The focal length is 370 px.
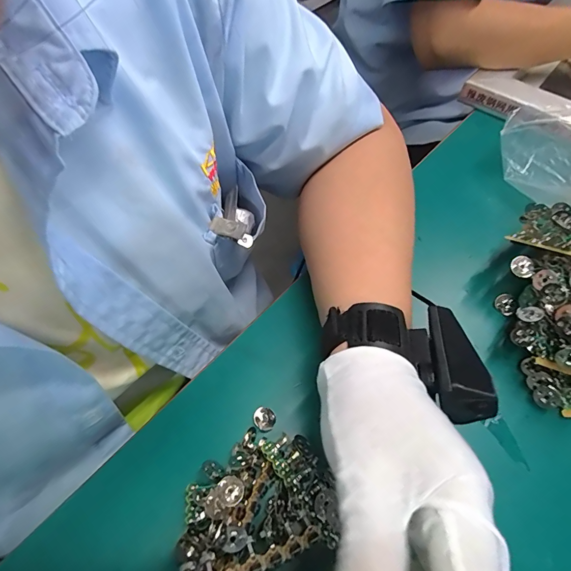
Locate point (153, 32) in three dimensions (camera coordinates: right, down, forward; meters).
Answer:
(-0.065, -0.125, 0.184)

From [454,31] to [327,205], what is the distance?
0.985 feet

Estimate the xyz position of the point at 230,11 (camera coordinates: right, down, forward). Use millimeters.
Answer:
(-30, -147, 199)

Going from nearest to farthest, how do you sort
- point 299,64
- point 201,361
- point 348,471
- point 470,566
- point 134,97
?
point 470,566 < point 348,471 < point 134,97 < point 299,64 < point 201,361

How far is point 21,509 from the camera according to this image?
226mm

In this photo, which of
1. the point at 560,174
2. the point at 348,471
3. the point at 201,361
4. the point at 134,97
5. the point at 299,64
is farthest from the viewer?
the point at 560,174

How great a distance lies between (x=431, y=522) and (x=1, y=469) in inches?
8.11

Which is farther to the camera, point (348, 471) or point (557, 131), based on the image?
point (557, 131)

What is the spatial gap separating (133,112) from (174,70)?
32mm

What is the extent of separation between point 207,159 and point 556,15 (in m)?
0.445

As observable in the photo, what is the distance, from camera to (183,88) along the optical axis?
202 mm

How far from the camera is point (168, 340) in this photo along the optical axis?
239 millimetres

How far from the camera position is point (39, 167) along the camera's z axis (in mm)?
143

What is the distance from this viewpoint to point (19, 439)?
0.191m

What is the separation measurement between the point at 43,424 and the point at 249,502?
0.121 m

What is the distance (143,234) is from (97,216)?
0.024m

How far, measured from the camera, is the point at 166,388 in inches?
11.14

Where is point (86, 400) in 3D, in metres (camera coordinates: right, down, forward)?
(-0.111, 0.064, 0.207)

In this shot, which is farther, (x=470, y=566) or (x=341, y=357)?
(x=341, y=357)

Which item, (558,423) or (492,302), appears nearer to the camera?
(558,423)

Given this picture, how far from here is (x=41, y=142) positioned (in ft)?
0.452

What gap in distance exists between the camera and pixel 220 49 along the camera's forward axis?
0.209m

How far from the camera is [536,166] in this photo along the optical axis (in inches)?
13.86
